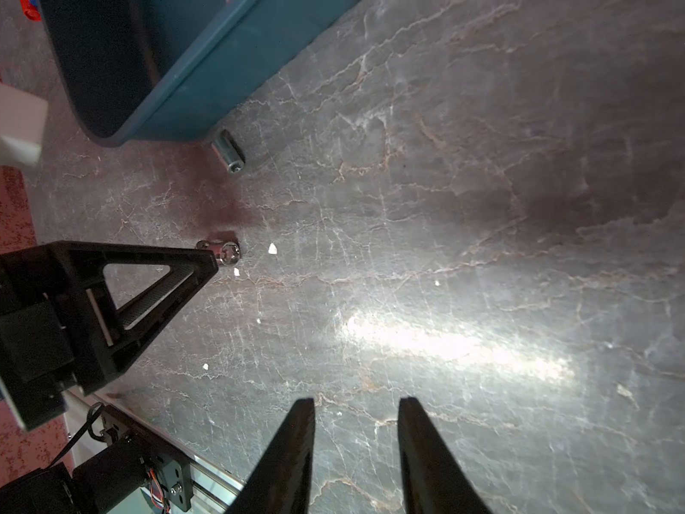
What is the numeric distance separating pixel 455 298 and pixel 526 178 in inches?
2.71

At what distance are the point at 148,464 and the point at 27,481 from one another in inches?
4.26

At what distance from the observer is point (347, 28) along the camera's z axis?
167mm

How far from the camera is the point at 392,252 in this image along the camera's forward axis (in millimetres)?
179

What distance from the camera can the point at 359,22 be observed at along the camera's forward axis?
0.163 meters

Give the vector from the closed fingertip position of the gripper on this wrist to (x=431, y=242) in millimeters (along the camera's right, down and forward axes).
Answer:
(48, -57, 69)

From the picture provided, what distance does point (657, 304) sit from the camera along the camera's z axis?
4.79 inches

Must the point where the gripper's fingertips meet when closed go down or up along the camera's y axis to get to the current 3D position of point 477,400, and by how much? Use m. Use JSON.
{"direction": "down", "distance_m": 0.030}

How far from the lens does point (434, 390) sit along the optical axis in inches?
7.15

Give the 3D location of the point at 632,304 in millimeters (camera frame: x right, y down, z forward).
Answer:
(131, 20, 126)

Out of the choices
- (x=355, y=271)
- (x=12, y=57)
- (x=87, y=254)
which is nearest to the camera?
(x=87, y=254)

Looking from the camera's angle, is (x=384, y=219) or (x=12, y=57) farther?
(x=12, y=57)

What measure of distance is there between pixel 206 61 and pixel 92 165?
0.997 feet

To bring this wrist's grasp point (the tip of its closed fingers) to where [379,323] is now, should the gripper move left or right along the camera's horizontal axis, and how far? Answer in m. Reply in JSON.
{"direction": "right", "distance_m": 0.021}

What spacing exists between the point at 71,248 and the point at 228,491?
0.311 metres

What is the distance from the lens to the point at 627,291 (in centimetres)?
12.6

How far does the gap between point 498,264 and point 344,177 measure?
4.04 inches

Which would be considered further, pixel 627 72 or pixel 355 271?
pixel 355 271

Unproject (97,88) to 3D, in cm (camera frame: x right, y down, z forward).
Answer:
(-18.3, -11.8, 21.9)

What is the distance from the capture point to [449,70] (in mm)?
145

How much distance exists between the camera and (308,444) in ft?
0.288

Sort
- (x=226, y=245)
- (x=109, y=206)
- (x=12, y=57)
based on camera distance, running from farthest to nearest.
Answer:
1. (x=12, y=57)
2. (x=109, y=206)
3. (x=226, y=245)

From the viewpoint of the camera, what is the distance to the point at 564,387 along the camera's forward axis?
0.146m

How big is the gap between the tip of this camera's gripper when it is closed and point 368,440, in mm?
143

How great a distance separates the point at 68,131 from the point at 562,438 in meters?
0.553

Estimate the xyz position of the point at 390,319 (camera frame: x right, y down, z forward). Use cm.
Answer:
(3.2, 3.8, 18.8)

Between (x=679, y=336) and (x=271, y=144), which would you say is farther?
(x=271, y=144)
